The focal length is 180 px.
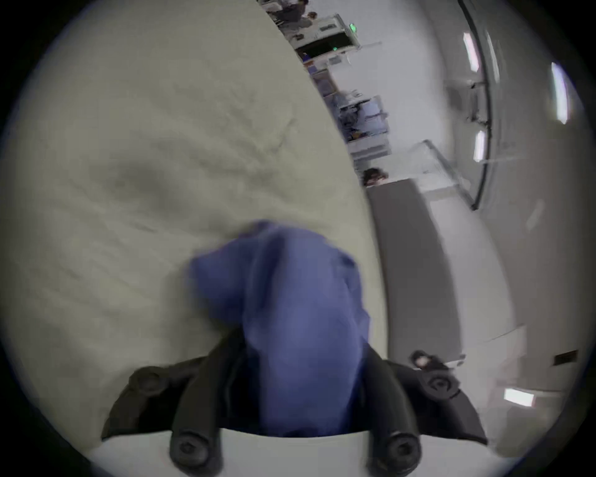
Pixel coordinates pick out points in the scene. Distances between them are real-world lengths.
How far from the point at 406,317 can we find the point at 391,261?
381mm

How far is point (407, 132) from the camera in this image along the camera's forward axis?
18.770 feet

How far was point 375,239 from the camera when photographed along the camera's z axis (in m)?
1.209

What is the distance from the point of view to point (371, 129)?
6326mm

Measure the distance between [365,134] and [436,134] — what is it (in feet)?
11.104

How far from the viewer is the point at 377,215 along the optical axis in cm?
129.6

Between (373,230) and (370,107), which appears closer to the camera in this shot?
(373,230)

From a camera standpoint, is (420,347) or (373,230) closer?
(420,347)

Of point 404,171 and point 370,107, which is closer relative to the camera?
point 370,107

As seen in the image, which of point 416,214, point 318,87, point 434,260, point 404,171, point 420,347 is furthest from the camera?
point 404,171

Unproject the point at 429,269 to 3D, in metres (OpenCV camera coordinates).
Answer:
(0.835, 0.189, 0.912)

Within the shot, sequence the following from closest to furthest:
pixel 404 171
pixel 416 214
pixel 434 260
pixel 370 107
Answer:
pixel 434 260, pixel 416 214, pixel 370 107, pixel 404 171

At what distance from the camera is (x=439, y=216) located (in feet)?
20.767

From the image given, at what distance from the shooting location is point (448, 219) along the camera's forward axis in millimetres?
6045

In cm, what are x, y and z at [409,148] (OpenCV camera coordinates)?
(506.8, -413.1, 629.8)

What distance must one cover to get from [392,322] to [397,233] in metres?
0.619

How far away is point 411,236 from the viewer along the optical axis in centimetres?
107.7

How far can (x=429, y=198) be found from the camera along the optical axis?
6813mm

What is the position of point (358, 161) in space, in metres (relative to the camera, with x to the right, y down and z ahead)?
(2.548, -3.277, 6.733)

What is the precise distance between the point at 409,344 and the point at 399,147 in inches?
329.35

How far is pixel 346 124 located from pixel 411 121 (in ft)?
9.479

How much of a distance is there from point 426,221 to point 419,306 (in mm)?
622

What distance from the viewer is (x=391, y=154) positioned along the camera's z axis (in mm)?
6833
